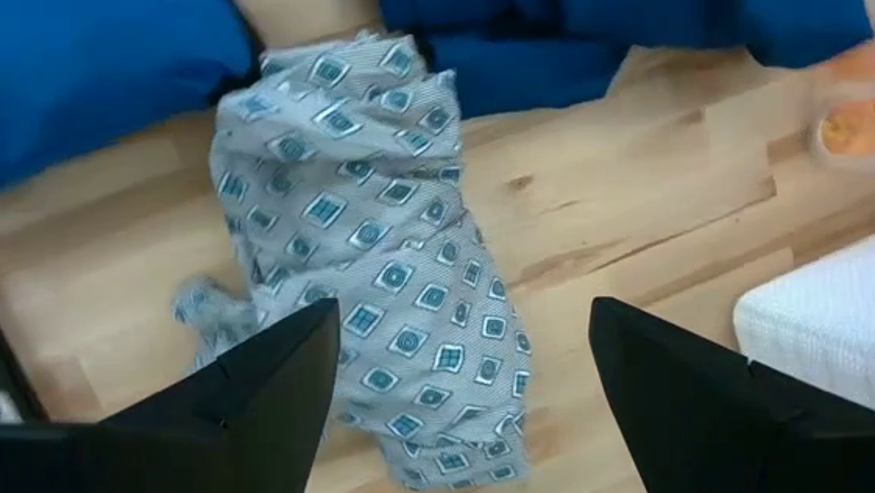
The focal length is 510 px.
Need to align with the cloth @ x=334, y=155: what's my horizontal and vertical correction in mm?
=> 56 mm to the left; 2 mm up
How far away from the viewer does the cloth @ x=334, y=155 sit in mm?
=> 257 mm
